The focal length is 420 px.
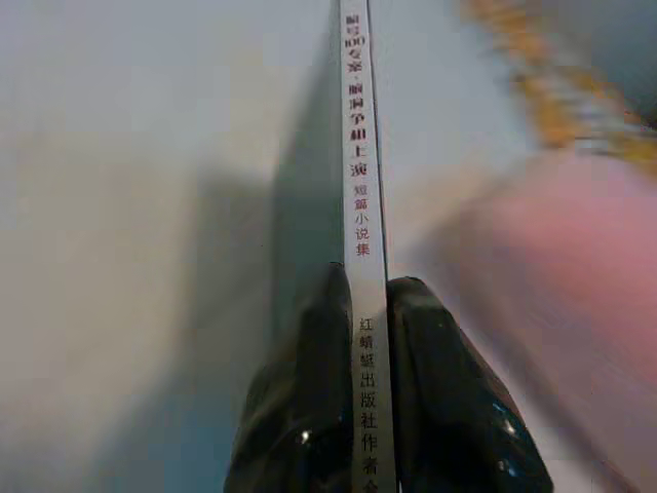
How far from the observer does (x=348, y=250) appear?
0.296 ft

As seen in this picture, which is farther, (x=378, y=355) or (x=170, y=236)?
(x=170, y=236)

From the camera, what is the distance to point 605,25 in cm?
87.0

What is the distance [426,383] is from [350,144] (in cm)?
5.9

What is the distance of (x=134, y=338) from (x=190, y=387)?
0.037 m

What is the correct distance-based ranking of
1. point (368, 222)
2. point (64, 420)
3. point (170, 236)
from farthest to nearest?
point (170, 236) > point (64, 420) > point (368, 222)

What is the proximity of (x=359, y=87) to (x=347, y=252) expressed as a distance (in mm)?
43

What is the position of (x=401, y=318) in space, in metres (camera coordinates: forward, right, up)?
(0.076, 0.013, -0.013)

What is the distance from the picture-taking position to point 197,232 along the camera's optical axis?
0.853 ft

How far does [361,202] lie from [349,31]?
0.050 metres

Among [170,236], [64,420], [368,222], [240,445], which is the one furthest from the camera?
[170,236]

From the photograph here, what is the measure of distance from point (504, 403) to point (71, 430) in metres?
0.182

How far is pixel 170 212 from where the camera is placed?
0.847 feet

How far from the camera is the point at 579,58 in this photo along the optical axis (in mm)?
883

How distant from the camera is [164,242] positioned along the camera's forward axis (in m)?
0.244

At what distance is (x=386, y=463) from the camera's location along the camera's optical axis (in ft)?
0.234

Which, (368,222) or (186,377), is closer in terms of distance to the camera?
(368,222)

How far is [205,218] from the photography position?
0.270 meters

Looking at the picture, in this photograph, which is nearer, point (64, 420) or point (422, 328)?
point (422, 328)

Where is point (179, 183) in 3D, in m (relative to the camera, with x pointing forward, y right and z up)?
(0.274, -0.098, 0.043)

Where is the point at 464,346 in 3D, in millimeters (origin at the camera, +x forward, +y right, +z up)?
(68, 22, -16)

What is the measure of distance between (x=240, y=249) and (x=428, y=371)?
0.217 meters

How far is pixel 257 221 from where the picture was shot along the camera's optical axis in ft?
0.944
